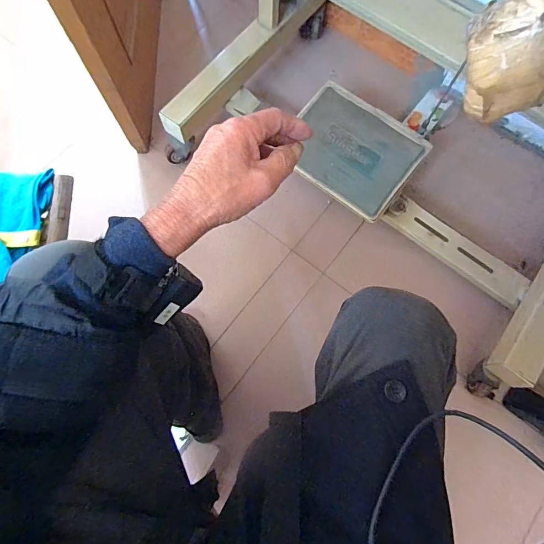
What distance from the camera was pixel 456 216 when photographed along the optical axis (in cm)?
85.4

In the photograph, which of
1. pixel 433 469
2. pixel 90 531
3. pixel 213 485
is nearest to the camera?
pixel 90 531

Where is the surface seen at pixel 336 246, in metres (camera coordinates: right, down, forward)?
(0.148, -0.059, 0.848)

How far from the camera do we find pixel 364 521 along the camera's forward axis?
11.68 inches

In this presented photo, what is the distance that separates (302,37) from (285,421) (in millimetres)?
1022

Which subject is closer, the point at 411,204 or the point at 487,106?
the point at 487,106

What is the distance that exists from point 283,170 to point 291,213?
571 millimetres

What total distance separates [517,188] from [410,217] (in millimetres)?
253

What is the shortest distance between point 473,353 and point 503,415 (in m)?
0.120

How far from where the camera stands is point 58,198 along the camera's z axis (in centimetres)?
59.5

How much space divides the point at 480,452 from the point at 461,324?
0.816ft

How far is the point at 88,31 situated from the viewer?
2.006 feet

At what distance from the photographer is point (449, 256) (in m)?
0.754

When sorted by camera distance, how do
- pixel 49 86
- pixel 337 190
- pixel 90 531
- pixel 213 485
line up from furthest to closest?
pixel 49 86, pixel 337 190, pixel 213 485, pixel 90 531

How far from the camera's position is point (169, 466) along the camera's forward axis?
37.2cm

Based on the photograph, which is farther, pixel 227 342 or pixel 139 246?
pixel 227 342

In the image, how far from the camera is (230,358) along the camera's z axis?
2.560 feet

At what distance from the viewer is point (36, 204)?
1.907 ft

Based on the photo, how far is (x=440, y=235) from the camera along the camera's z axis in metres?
0.772

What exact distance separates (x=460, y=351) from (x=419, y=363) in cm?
48.4

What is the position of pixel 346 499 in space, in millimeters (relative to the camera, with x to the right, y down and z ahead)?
(63, 192, 312)

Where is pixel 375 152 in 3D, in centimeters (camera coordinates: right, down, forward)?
(21.4, -24.8, 76.3)

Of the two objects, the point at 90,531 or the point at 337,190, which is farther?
the point at 337,190
